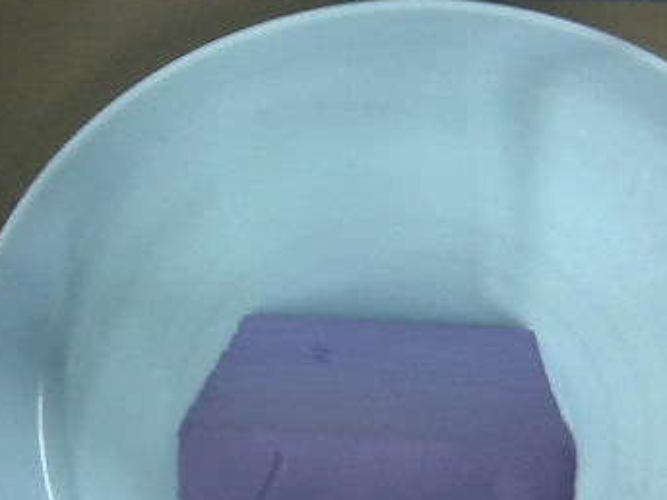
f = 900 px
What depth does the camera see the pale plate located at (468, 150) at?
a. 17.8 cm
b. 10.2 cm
a.
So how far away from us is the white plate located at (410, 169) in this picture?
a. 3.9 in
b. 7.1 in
b.
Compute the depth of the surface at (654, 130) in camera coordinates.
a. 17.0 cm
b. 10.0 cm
a.
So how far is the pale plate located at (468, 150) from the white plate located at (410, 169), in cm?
1.2 cm
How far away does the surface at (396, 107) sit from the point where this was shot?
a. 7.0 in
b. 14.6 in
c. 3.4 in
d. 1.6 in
a.
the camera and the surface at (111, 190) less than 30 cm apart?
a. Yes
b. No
a.
